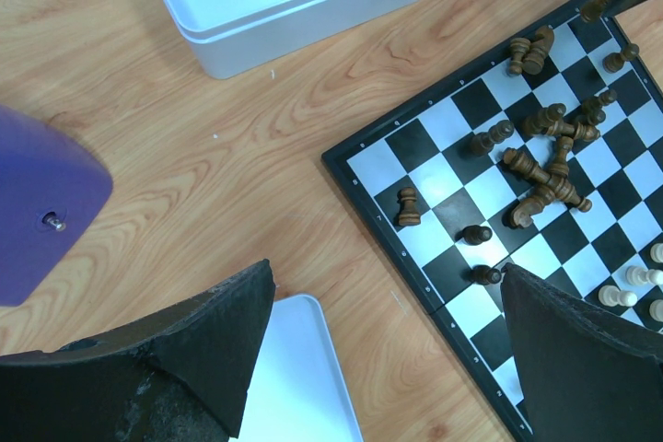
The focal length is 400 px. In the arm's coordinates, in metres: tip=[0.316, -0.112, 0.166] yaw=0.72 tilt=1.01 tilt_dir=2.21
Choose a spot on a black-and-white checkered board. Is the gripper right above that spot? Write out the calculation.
Black-and-white checkered board: at (643, 175)
Spot straight below the gripper: (360, 270)
Offset right in the image ~ 0.237 m
Offset up in the image ~ 0.082 m
Image right, in the arm's axes = (cos(yaw), sin(yaw)) = (cos(0.72), sin(0.72)) = (0.752, 0.659)
Image up, in the arm's axes = (-sin(yaw), cos(yaw)) = (-0.659, 0.752)
Move = offset right * image right + offset up * image up = 0.237 * (0.752, 0.659) + 0.082 * (-0.659, 0.752) = (0.124, 0.218) m
New position = tip + move = (0.316, -0.112) + (0.124, 0.218) = (0.440, 0.106) m
Distance to move = sqrt(0.124**2 + 0.218**2) = 0.251 m
Lined up (within 0.02 m)? 0.251 >= 0.02, so no
